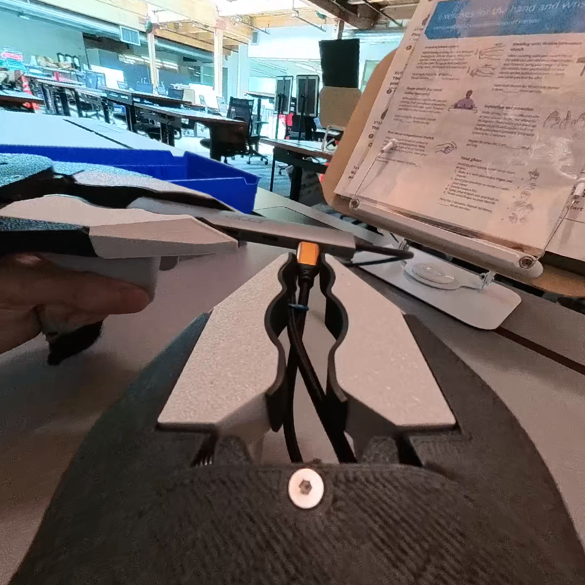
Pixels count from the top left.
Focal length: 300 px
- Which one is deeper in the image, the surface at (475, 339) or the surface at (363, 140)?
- I'd go with the surface at (363, 140).
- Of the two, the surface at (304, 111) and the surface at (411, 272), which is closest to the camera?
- It's the surface at (411, 272).
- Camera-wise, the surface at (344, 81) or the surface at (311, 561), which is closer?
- Should be the surface at (311, 561).
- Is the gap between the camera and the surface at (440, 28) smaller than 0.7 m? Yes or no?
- Yes
